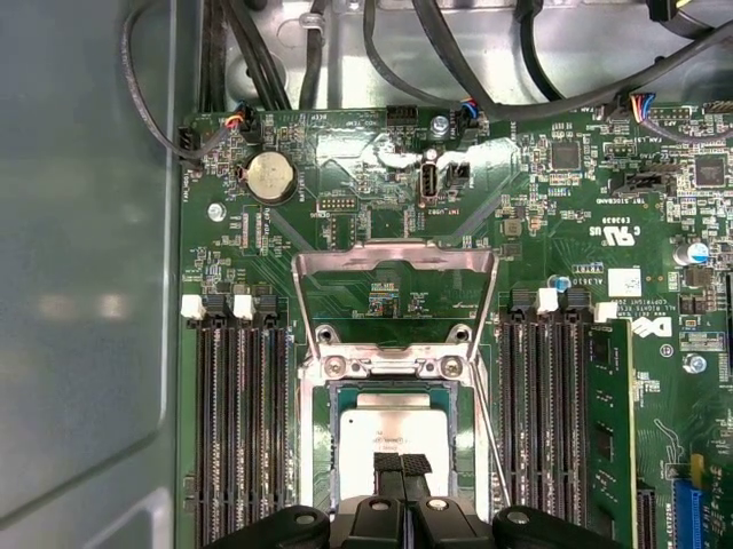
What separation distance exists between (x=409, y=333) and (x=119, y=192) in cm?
11.9

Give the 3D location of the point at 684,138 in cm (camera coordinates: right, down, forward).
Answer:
(12.2, -5.5, 17.2)

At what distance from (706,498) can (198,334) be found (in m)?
0.203

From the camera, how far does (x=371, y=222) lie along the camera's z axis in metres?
0.190

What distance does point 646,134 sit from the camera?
0.610 ft

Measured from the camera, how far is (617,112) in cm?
18.1

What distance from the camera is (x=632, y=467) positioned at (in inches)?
5.82

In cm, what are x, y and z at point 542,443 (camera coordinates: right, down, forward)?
(7.0, 6.5, 17.9)

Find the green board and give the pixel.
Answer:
(344, 172)

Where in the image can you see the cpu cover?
[395, 256]

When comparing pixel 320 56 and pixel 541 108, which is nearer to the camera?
pixel 541 108

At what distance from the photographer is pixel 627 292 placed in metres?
0.183

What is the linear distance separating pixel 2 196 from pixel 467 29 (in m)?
0.192

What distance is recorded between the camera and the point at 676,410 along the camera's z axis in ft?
0.589

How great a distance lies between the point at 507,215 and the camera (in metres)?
0.187

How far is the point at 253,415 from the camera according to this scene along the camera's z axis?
186 millimetres

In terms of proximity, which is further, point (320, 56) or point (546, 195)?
point (320, 56)

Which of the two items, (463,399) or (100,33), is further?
(463,399)

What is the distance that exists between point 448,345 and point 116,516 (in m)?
0.132
